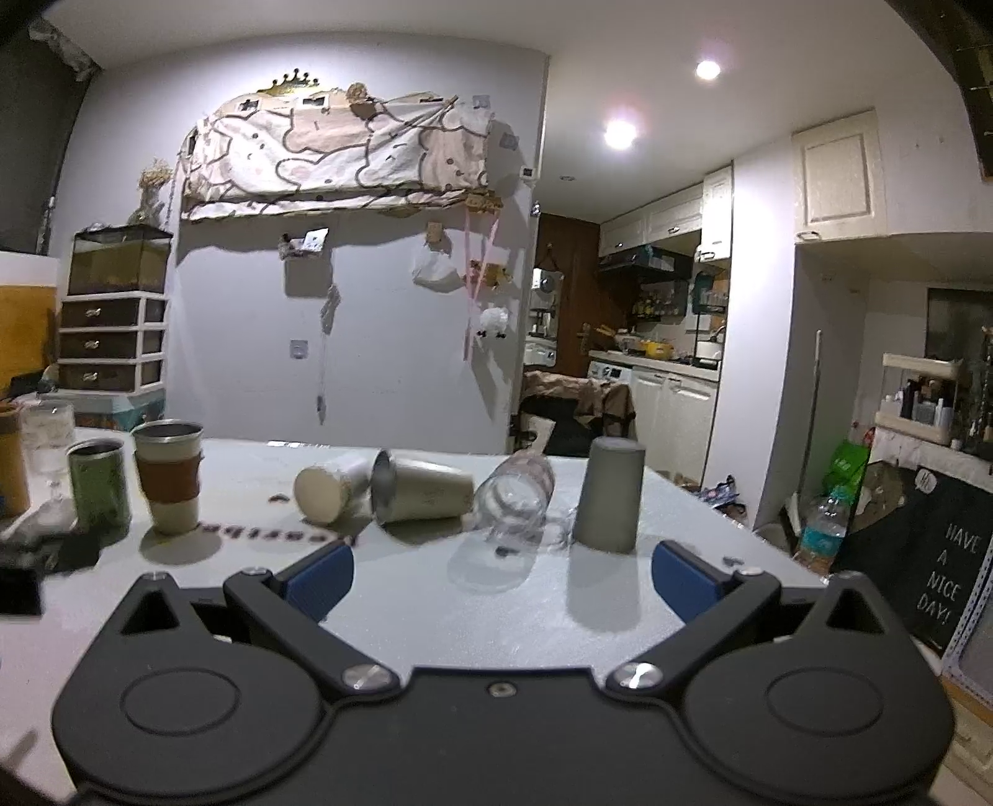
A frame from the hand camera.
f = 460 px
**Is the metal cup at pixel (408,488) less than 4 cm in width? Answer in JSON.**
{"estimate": false}

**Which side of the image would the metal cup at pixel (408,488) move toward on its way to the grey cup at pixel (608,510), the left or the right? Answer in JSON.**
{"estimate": "right"}

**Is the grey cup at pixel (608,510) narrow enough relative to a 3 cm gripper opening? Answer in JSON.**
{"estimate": false}

